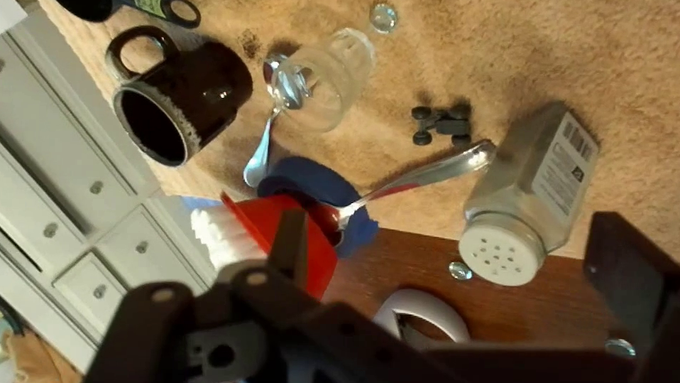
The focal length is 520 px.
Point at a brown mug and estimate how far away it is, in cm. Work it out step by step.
Pixel: (194, 95)
Edges: (127, 30), (217, 136)
Size in pixels = √((217 − 127)² + (136 − 30)²) = 139 px
Actual size ≈ 10.2 cm
Depth = focal length × actual size / size in pixels = 520 × 10.2 / 139 = 38.2 cm
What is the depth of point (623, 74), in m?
0.275
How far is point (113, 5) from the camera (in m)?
0.411
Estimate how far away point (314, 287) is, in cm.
43.0
